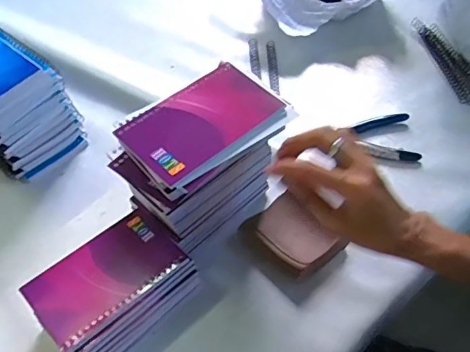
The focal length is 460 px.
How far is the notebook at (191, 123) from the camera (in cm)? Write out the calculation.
Opposite edges: (140, 166), (263, 85)
Actual size ≈ 12.8 cm
Apparent size = √((263 - 140)² + (166 - 85)²) = 147 px
Distance from the camera = focal length · actual size / apparent size = 460 · 12.8 / 147 = 40.1 cm
